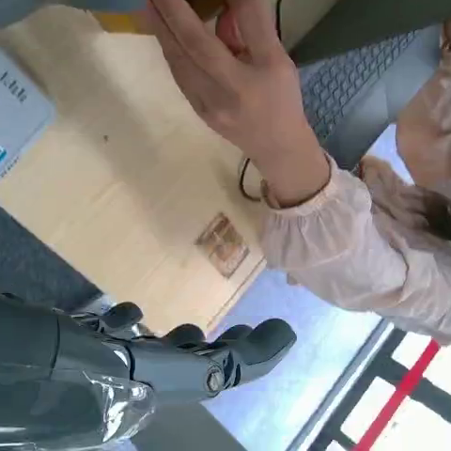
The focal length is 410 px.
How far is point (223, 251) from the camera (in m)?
0.529
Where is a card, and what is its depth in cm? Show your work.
Location: (223, 244)
Endpoints: (208, 258), (239, 232)
Apparent size = sqrt((239 - 208)^2 + (258 - 232)^2) = 40 px
Physical size ≈ 5.5 cm
Distance = focal length * physical size / apparent size = 410 * 5.5 / 40 = 56.4 cm
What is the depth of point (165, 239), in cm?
46.1
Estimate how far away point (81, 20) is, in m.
0.322
